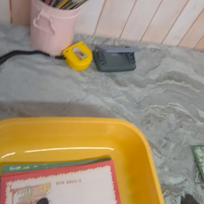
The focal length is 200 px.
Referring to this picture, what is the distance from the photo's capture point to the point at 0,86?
37.1cm

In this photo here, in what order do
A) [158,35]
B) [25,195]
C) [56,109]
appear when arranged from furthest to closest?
[158,35] → [56,109] → [25,195]

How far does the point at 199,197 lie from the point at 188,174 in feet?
0.129

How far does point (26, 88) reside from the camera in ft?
1.254

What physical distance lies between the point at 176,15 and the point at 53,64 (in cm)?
34.7

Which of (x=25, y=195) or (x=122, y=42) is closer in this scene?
(x=25, y=195)

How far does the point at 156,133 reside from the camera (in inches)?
16.51

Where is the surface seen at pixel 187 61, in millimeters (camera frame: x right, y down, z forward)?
(252, -110, 571)

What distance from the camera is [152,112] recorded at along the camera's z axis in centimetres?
44.2

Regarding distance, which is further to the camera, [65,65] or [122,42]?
[122,42]

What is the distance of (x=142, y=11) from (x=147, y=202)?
39.8 cm

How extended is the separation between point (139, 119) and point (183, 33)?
315 mm

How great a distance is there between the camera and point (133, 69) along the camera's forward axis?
0.475m

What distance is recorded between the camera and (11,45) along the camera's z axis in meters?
0.419

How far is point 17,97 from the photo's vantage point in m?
0.370

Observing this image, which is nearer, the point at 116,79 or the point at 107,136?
the point at 107,136

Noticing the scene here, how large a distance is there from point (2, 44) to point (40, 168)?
24.5 centimetres

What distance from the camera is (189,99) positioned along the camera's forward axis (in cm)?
49.8

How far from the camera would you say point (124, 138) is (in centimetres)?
34.5

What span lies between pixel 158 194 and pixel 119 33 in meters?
0.379

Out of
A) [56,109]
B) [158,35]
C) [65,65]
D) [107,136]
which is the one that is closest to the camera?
[107,136]

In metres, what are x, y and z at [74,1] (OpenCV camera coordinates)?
(-0.043, -0.149, 0.315)

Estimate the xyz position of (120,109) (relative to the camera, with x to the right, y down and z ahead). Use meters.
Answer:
(0.040, 0.014, 0.421)
